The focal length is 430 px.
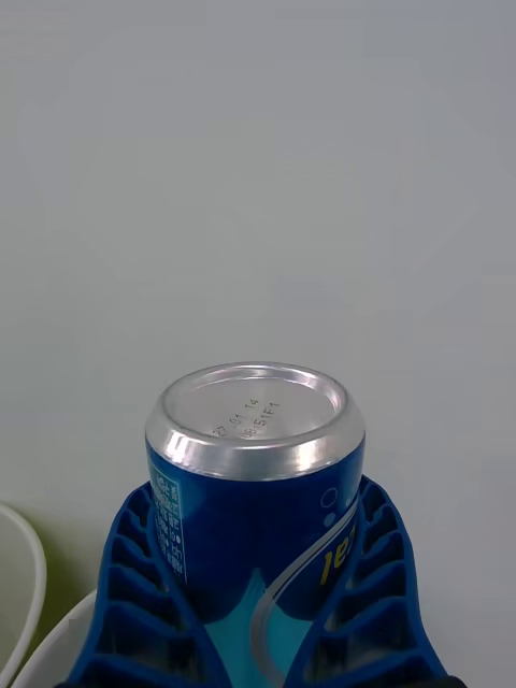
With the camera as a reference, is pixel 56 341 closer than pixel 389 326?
No

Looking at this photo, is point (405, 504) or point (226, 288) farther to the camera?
point (405, 504)

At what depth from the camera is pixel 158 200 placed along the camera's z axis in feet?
0.674

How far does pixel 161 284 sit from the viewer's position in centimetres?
22.0

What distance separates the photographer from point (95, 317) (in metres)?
0.235

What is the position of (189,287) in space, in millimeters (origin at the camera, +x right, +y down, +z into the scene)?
(-33, -31, 218)

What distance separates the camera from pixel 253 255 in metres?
0.207

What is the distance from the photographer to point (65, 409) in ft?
0.871

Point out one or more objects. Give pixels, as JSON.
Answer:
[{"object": "can", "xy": [256, 483]}]

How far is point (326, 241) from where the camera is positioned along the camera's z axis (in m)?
0.200

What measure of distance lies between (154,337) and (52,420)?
10.0cm

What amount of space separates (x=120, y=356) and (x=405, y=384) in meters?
0.157

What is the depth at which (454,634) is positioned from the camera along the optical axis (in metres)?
0.294

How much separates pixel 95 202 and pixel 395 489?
230 millimetres

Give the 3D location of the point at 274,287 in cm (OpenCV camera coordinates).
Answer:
(1.0, -3.0, 21.1)

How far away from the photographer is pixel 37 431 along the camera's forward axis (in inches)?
10.92

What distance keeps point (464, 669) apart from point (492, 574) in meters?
0.101

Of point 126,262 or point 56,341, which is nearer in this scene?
point 126,262
